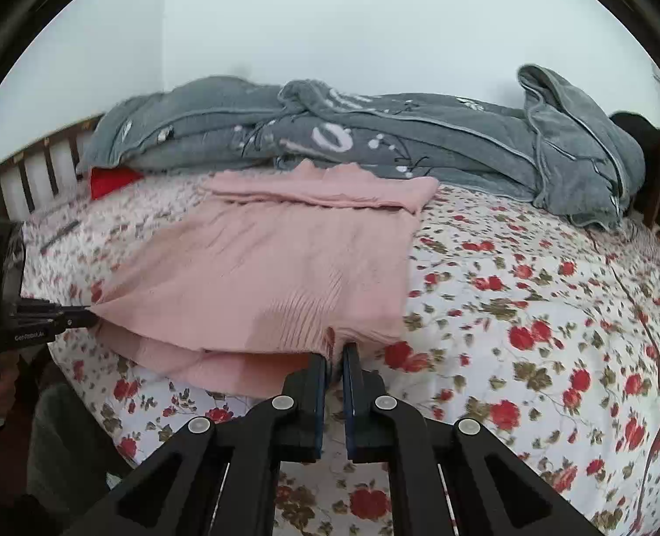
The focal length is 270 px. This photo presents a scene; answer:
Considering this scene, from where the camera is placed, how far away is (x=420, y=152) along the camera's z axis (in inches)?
19.82

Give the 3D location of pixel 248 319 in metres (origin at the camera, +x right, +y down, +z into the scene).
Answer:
(-0.054, 0.034, 0.171)

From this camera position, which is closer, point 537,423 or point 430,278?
point 537,423

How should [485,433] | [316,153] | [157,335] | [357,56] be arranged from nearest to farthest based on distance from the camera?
[485,433]
[157,335]
[316,153]
[357,56]

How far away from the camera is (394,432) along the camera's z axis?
0.063 metres

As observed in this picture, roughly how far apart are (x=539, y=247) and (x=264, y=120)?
0.657 meters

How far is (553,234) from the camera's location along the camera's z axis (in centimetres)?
34.1

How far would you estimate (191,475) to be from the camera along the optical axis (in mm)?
42

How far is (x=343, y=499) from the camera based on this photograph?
110mm

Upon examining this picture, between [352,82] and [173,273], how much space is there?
2.756ft

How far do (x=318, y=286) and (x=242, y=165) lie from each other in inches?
24.17

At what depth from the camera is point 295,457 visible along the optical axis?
6.3cm

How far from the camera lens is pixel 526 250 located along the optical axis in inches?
11.03

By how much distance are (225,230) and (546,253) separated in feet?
1.386

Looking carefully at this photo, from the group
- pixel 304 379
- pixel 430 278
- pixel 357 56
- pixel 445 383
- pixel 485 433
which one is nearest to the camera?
pixel 485 433

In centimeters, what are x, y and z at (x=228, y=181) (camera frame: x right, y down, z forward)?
(-18.8, -16.3, 46.0)

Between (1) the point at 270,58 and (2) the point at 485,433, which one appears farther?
(1) the point at 270,58

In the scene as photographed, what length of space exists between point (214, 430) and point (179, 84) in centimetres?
145.6

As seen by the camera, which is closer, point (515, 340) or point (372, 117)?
point (515, 340)

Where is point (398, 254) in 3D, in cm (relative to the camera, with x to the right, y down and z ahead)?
(6.5, -1.3, 25.2)

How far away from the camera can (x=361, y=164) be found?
558 millimetres

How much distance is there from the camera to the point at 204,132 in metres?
0.620

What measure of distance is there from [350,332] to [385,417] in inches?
2.92
